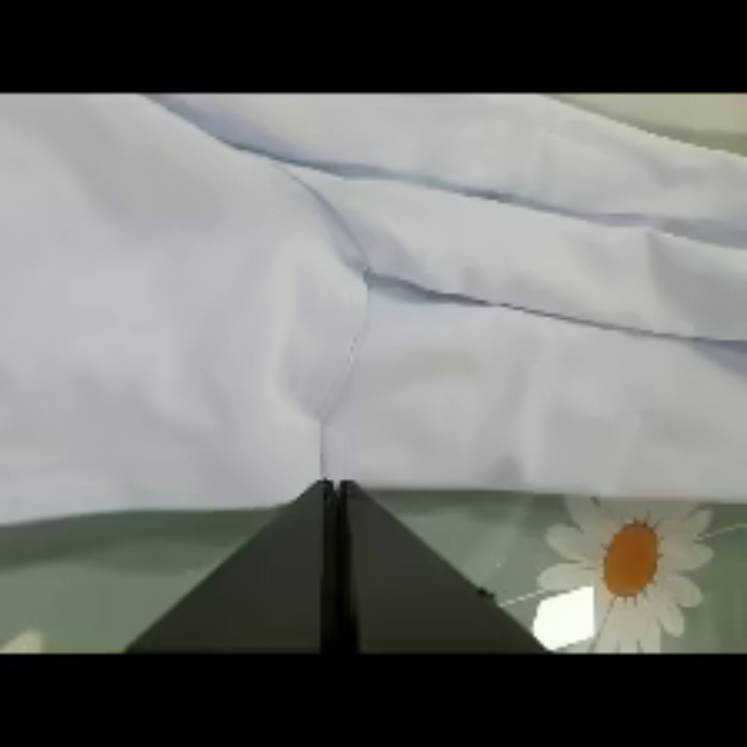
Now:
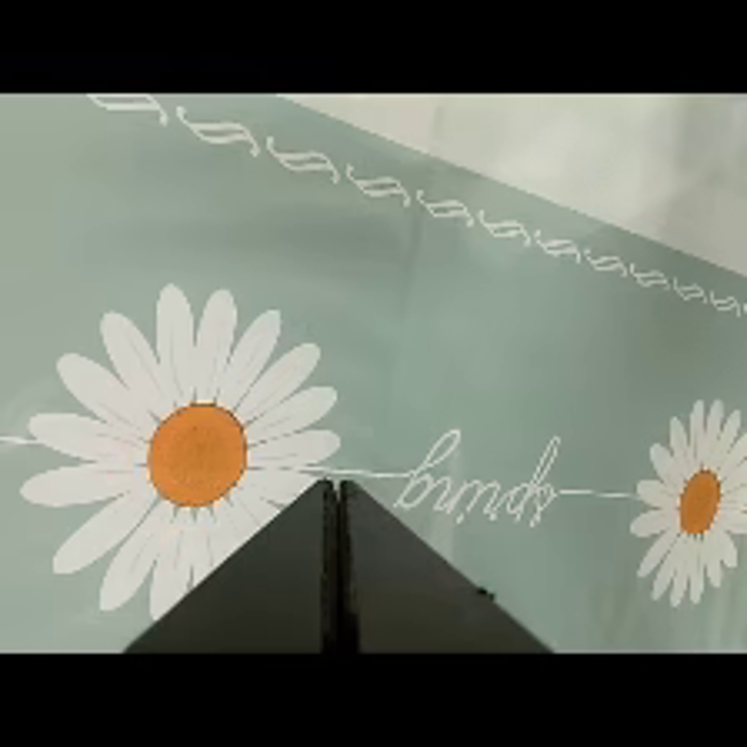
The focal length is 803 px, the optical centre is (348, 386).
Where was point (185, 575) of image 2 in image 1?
out of view
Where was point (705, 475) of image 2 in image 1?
[631, 529]
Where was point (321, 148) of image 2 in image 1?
out of view
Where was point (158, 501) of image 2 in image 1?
out of view
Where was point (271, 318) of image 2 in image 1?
out of view
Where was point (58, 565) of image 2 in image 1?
out of view
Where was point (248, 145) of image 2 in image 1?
out of view
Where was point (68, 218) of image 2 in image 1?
out of view
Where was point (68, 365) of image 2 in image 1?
out of view
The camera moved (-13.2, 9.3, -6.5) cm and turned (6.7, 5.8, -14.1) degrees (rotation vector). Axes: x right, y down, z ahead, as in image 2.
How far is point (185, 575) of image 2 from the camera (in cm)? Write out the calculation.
Same point in image 1: out of view, so can't triangulate
Depth ≈ 28.9 cm
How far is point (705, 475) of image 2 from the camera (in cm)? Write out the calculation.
Same point in image 1: (631, 529)
Lens distortion: small
Corrected for the turn = (631, 529) rotated by (-6.7, -5.8, 14.1) degrees = (496, 678)
Shift in x = 496 − 705 = -209 px
Pixels from centre = 496 − 348 = 148 px
Depth = (focal length × move right − pixels from centre × move ahead) ÷ shift = (803 × (-13.2) − 148 × (-6.5)) ÷ (-209) = (-10599.6 − (-962)) ÷ (-209) = -9637.6 ÷ (-209) = 46.1 cm
